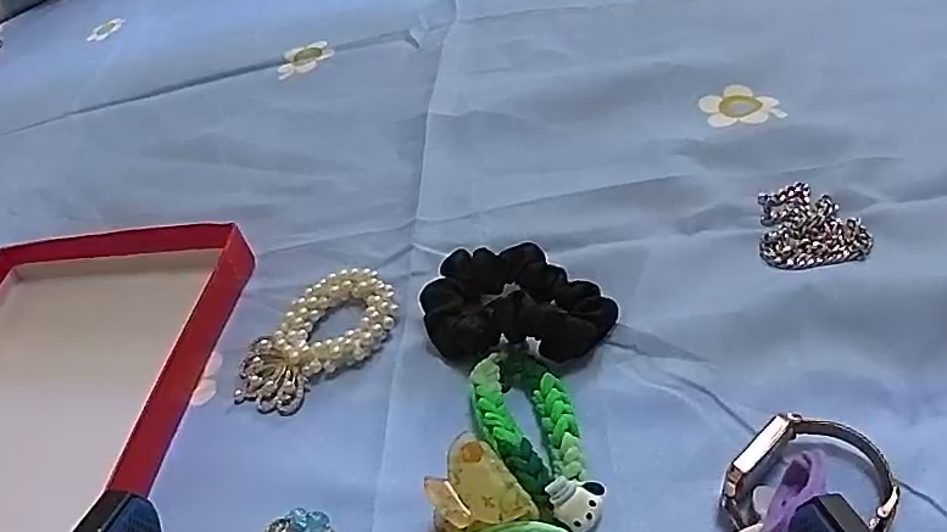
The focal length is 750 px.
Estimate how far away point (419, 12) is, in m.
0.569
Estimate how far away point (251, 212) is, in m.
0.448
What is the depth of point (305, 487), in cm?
30.1
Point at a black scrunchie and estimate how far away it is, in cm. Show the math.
Position in the image: (489, 298)
Edge pixels: (421, 302), (614, 302)
Size in pixels = 614 - 421 = 193 px
Actual size ≈ 8.8 cm
Depth = focal length × actual size / size in pixels = 750 × 8.8 / 193 = 34.2 cm
